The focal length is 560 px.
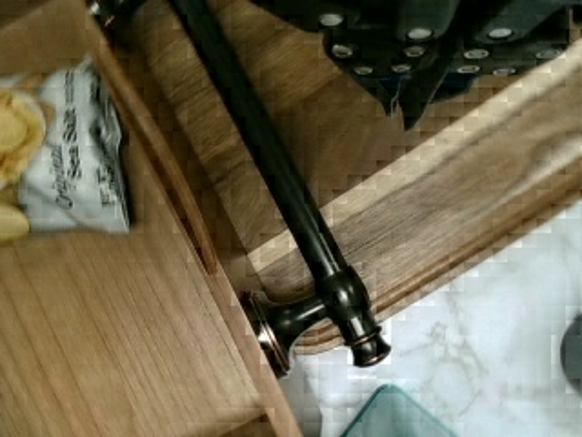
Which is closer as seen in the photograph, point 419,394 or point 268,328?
point 268,328

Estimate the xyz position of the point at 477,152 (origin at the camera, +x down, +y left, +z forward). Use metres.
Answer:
(-0.047, -0.131, 0.396)

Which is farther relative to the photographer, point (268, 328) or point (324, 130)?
point (324, 130)

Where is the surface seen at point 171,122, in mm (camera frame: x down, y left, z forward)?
(-65, 81, 379)

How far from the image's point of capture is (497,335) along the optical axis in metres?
0.40

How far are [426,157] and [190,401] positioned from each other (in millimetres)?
237

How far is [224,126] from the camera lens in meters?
0.41

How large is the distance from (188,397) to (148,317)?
62mm

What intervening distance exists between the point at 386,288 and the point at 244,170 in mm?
133

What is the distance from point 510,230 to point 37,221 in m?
0.32

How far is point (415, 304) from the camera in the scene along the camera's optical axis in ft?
1.33

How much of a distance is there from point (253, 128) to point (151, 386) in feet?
0.63

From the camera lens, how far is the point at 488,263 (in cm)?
40.2

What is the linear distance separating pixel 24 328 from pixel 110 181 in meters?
0.13

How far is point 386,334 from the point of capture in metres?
0.41

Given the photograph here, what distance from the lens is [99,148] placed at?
35.9cm

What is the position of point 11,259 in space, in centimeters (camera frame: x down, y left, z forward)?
(2.9, 19.8, 39.9)

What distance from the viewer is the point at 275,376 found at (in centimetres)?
30.3

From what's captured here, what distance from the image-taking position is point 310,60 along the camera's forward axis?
407mm

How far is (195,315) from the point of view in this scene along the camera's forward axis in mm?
390
